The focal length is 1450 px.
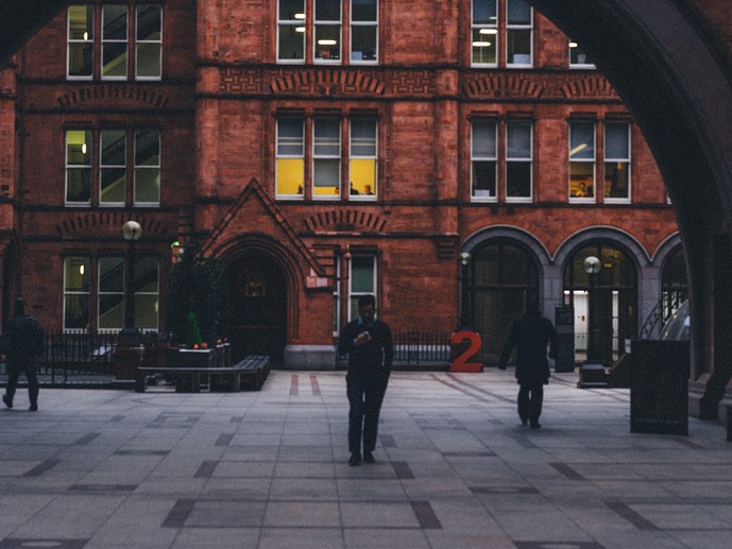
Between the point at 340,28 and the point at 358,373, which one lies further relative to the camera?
the point at 340,28

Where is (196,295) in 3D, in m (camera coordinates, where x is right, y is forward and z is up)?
(-3.91, 33.32, -0.49)

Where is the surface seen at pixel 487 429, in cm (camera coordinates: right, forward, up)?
(172, 2068, -220)

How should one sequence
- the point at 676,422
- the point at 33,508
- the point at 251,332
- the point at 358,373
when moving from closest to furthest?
the point at 33,508, the point at 358,373, the point at 676,422, the point at 251,332

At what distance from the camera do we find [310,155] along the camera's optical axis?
45441mm

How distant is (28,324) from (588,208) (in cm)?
2564

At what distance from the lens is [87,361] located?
41.9m

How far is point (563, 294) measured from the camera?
4583 centimetres

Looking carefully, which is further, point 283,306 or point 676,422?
point 283,306

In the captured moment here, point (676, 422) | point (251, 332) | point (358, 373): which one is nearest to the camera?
point (358, 373)

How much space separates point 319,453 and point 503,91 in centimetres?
3031

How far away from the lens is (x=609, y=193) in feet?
152

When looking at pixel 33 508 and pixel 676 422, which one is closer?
pixel 33 508

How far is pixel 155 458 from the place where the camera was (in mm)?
16367

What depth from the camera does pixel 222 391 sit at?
30355 mm

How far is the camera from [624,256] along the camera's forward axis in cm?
4639

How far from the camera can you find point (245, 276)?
44.4 metres

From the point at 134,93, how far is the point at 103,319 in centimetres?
750

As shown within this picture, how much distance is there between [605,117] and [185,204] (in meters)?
13.9

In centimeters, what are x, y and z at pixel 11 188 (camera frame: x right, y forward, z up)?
(-1142, 4649, 277)

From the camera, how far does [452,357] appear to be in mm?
41892

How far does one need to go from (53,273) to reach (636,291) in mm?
18924

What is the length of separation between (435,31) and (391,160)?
427 cm
